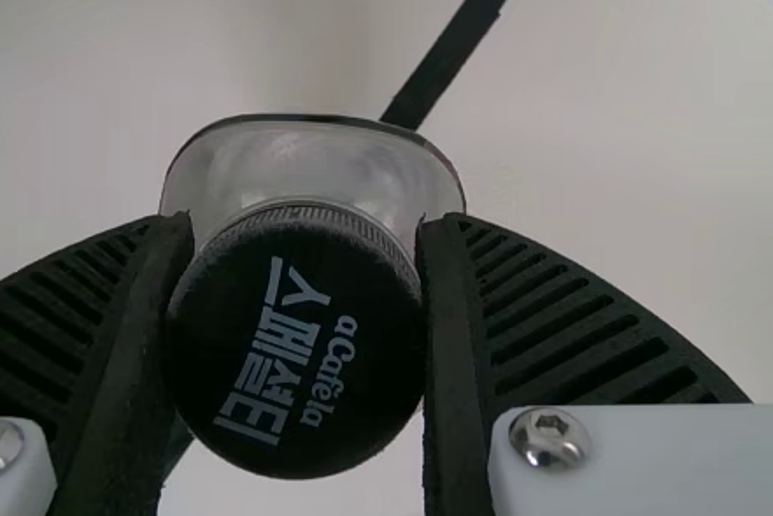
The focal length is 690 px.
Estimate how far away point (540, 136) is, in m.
0.361
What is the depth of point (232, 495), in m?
0.324
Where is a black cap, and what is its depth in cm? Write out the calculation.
Location: (293, 327)
Edge pixels: (295, 202), (295, 478)
Apparent span = 478 - 202 = 276 px
Real span: about 3.9 cm
Depth = focal length * real span / apparent span = 690 * 3.9 / 276 = 9.8 cm
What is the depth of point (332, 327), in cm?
9.5
